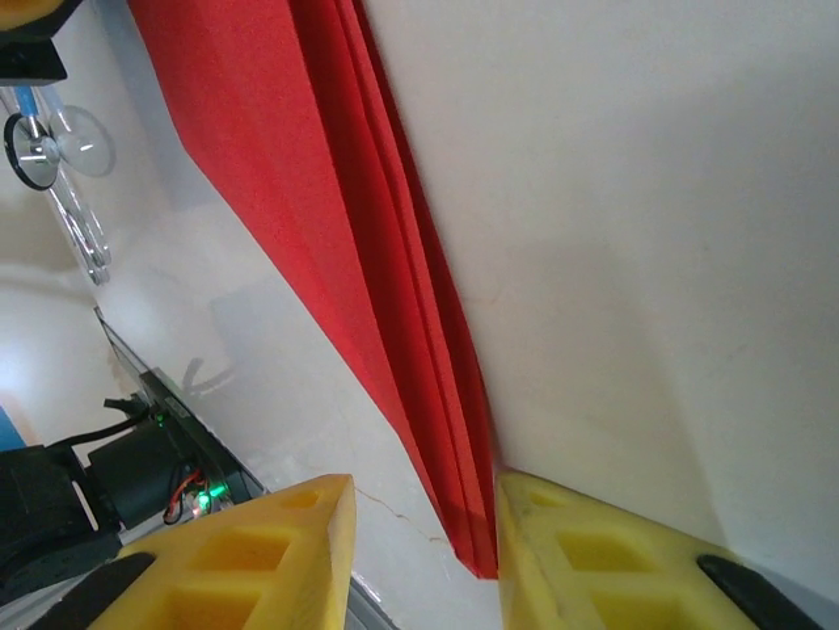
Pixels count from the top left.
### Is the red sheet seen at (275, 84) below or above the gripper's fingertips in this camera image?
above

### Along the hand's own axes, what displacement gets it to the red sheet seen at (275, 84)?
2.5 cm to the left, 6.8 cm up and 2.6 cm forward

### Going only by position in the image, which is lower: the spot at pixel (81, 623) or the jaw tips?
the spot at pixel (81, 623)

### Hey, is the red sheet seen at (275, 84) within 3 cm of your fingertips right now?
nope

